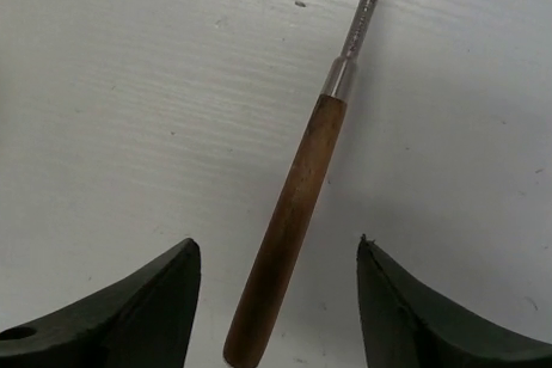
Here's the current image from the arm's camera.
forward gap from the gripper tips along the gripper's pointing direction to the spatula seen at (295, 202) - 1.9cm
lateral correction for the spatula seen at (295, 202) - 0.5cm to the right
